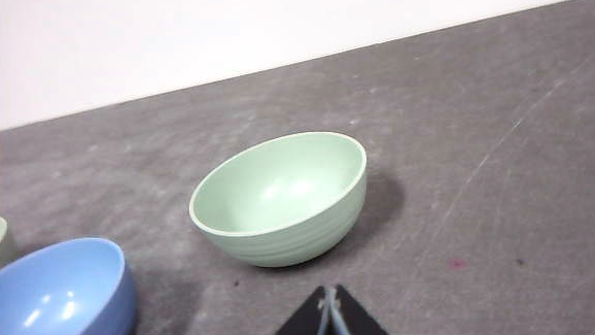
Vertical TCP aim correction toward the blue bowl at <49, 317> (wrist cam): down
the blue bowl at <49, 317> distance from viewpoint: 356 millimetres
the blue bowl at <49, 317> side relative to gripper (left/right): left
